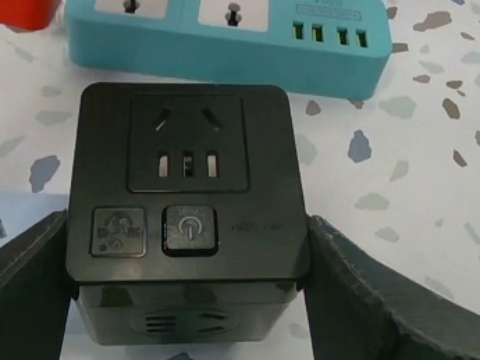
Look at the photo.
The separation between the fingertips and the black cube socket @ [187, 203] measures 1.7 cm.
